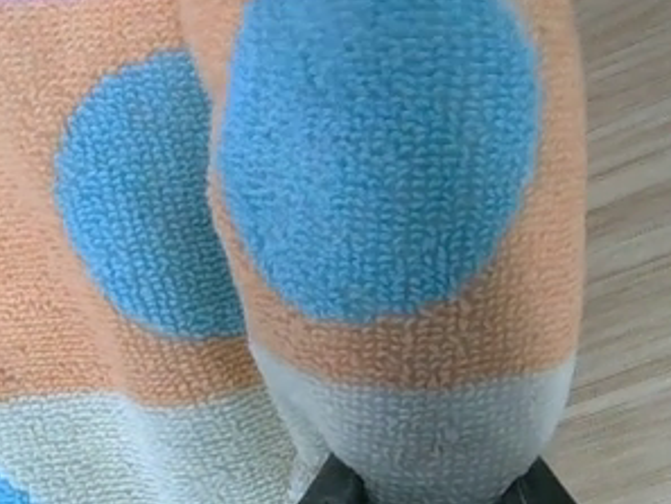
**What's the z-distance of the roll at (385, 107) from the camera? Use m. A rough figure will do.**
~0.10 meters

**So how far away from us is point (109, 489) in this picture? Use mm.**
~155 millimeters

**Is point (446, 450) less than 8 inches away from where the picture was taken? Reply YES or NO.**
YES

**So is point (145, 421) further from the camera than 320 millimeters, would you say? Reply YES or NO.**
NO

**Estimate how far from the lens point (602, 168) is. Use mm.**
~142 millimeters

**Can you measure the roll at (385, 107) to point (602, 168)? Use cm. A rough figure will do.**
~5 centimeters

